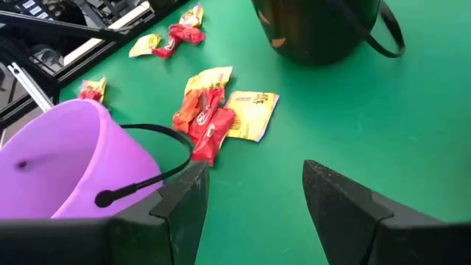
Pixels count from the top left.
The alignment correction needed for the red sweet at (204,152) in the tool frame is 2.0 in to the left and 3.2 in down.
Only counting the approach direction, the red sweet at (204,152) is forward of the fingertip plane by 7.5 in.
